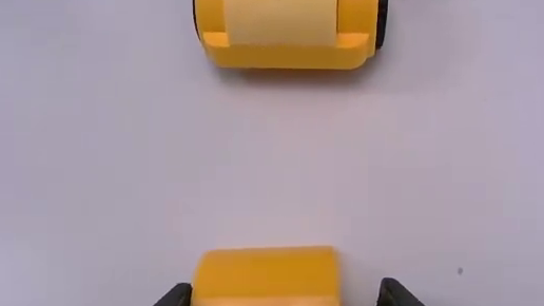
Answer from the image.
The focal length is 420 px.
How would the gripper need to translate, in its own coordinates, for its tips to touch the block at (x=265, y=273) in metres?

Left by 0.005 meters; up by 0.009 meters; forward by 0.000 meters.

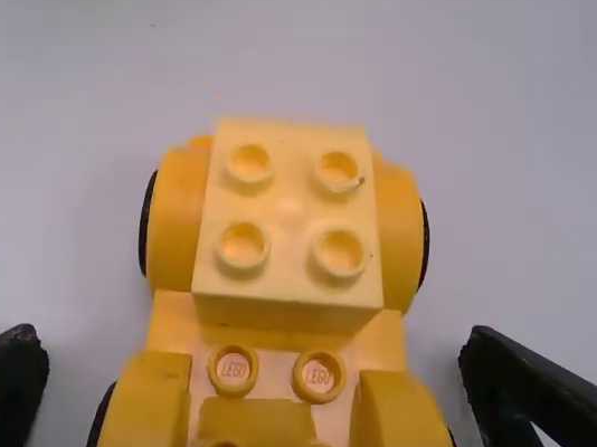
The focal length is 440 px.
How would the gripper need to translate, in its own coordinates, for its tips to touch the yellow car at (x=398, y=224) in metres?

Right by 0.030 meters; up by 0.028 meters; forward by 0.006 meters.

